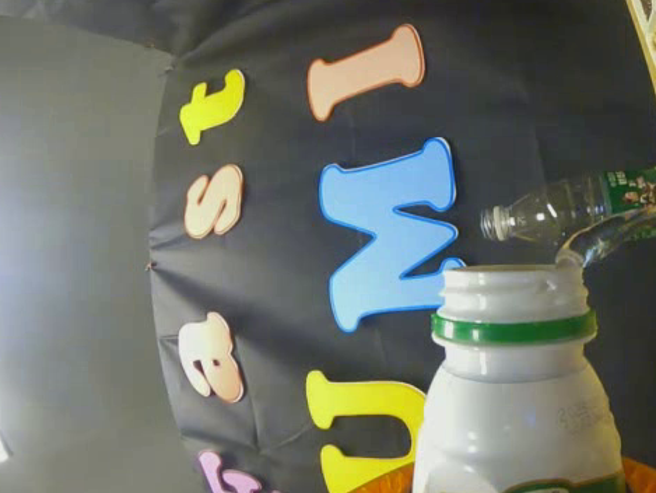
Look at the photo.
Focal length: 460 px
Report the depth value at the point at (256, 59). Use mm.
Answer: Roughly 1217 mm.
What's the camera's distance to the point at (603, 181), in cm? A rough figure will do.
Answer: Roughly 29 cm.
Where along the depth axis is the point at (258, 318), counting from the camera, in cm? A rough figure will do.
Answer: Roughly 106 cm.
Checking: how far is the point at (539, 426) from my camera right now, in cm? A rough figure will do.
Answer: Roughly 8 cm.
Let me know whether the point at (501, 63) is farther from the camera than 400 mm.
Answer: Yes.
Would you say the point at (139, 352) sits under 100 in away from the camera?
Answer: Yes.
